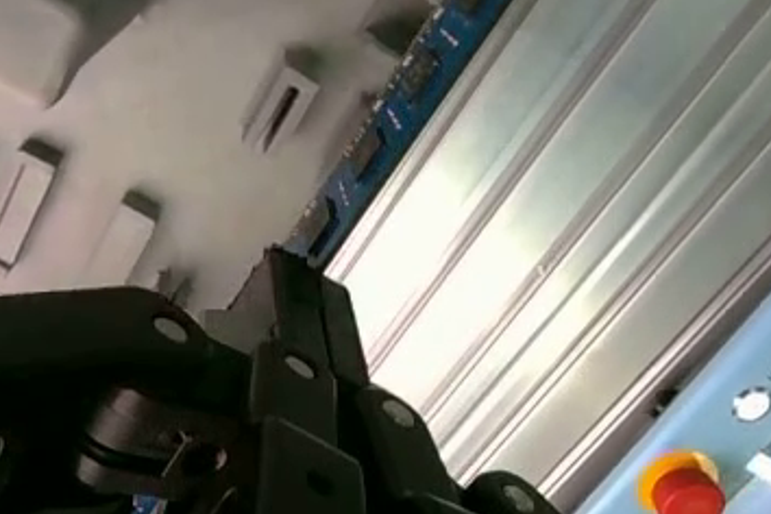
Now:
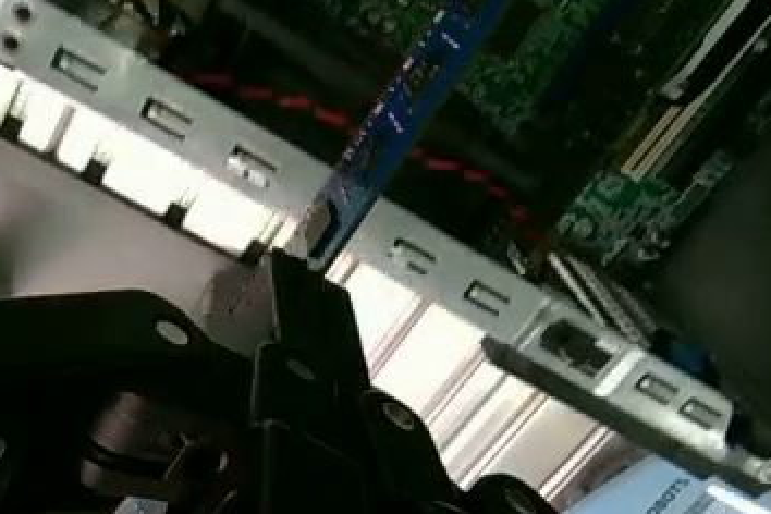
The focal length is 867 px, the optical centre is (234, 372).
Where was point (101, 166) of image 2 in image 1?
out of view
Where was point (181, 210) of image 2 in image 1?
out of view
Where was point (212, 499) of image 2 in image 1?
on the gripper
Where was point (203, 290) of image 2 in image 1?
out of view
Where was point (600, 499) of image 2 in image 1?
out of view
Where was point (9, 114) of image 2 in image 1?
out of view
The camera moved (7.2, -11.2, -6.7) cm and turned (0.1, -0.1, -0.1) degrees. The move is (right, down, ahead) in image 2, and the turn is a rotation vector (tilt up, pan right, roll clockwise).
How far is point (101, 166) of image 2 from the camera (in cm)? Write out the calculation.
In image 1: out of view, so can't triangulate
Depth ≈ 37.8 cm
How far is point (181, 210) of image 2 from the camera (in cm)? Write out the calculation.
In image 1: out of view, so can't triangulate
Depth ≈ 38.5 cm
